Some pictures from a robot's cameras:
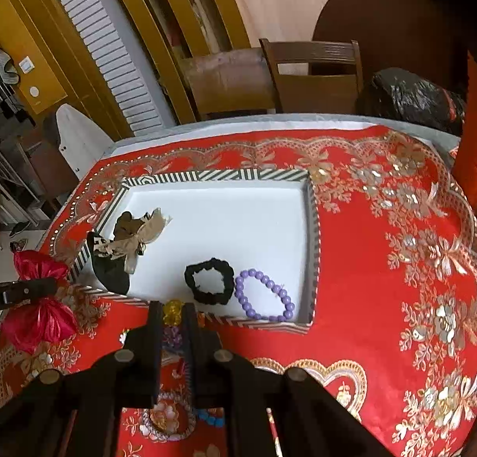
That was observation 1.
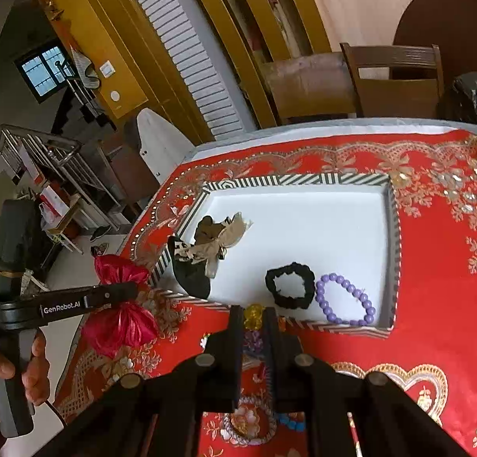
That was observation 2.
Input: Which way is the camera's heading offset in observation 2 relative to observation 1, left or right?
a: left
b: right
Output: a: left
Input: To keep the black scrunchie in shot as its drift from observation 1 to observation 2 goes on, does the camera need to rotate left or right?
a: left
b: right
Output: b: right
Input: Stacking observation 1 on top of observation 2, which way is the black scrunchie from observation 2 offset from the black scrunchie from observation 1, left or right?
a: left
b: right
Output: b: right
